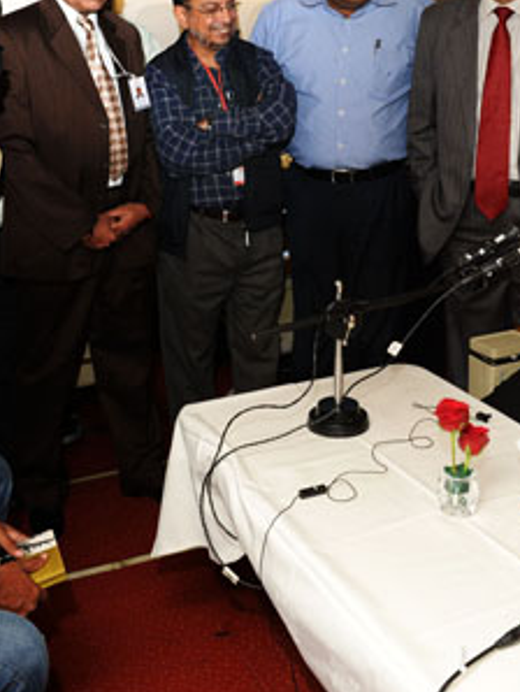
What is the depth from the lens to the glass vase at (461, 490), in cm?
188.6
